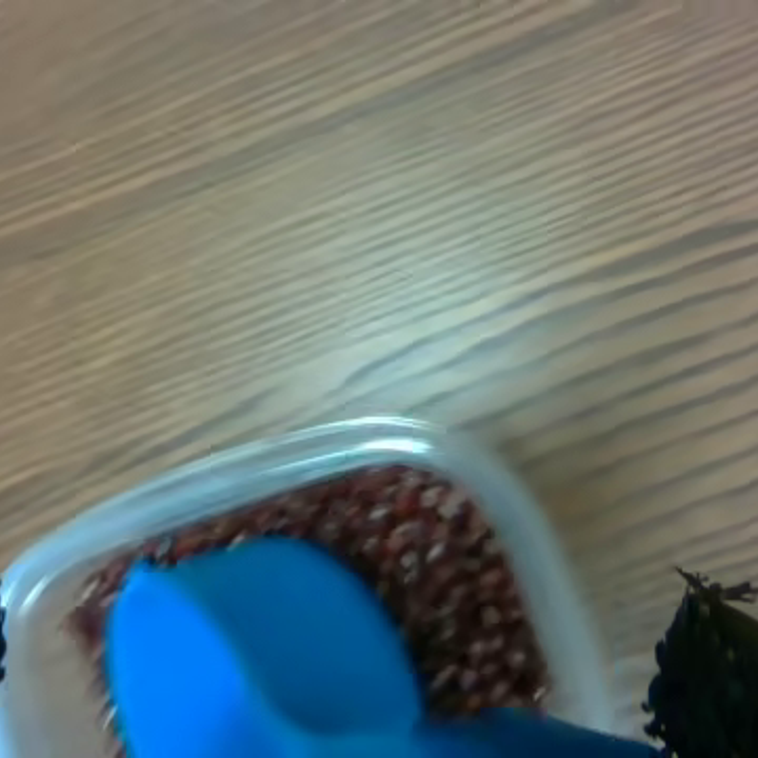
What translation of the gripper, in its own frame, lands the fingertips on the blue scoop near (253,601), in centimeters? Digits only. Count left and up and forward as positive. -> +2.2, -5.1, +6.0
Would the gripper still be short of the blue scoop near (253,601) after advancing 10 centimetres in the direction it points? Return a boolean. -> false
